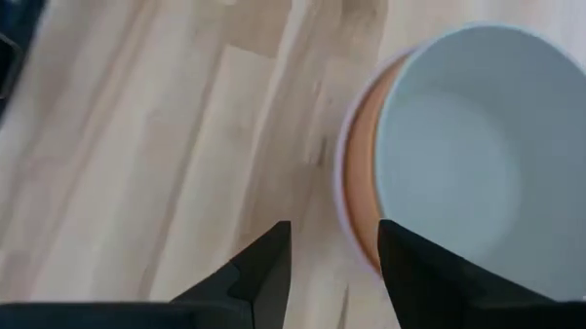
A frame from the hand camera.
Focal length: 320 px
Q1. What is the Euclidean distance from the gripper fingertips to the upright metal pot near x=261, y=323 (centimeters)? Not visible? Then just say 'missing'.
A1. missing

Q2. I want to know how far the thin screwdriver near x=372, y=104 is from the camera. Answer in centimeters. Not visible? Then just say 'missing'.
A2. missing

